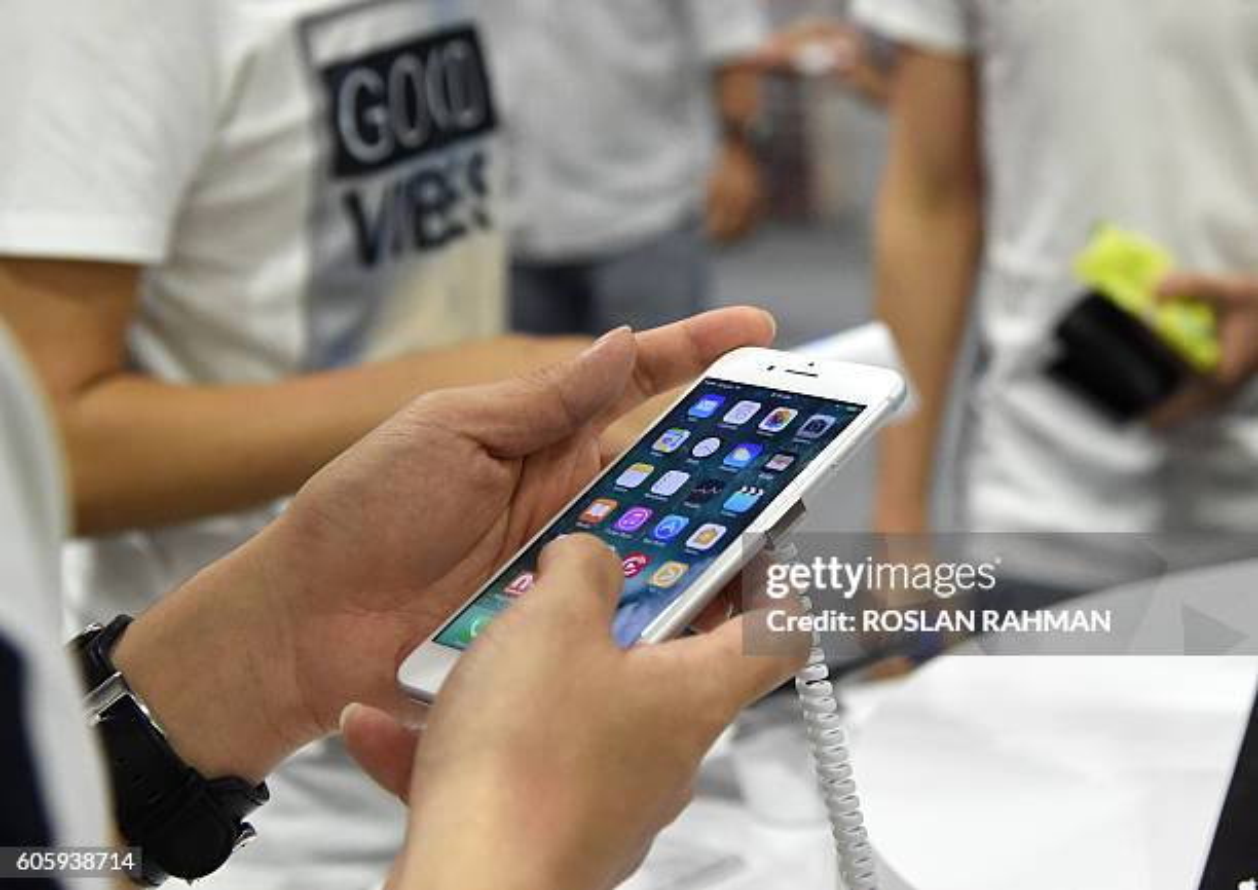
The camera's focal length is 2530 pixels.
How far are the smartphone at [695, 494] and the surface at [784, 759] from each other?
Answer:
185 mm
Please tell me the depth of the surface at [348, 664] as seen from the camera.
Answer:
688 mm
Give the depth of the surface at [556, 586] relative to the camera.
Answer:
606 mm
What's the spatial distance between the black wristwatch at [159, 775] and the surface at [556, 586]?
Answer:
150 mm
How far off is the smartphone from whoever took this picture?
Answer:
645 mm
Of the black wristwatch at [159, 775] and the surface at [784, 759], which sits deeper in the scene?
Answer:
the surface at [784, 759]
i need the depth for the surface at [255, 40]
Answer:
871 mm
